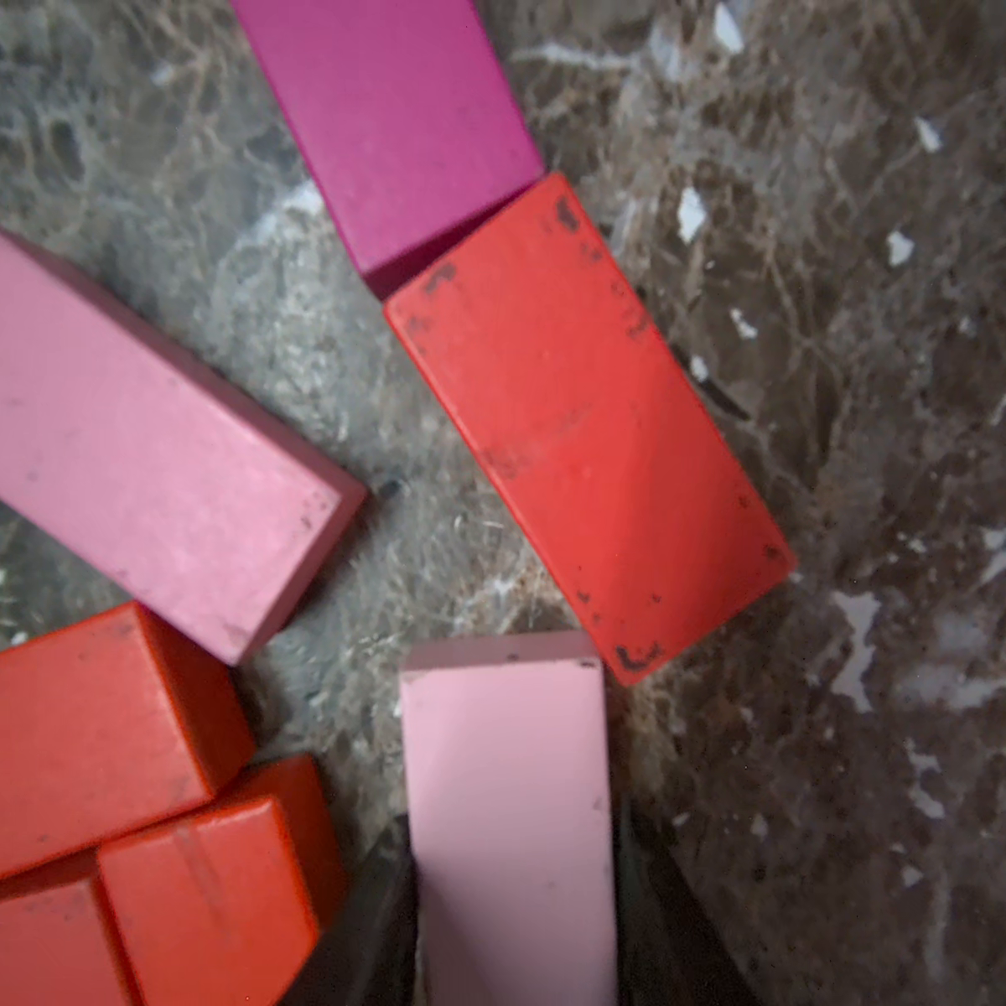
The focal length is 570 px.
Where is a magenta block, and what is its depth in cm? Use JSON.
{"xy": [394, 121], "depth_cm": 7.5}
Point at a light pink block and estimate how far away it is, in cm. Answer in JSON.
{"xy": [508, 811], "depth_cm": 8.1}
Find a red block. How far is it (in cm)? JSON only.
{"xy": [585, 417], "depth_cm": 7.8}
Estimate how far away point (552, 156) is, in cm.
8.9
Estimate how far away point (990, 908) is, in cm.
10.0
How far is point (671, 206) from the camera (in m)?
0.090
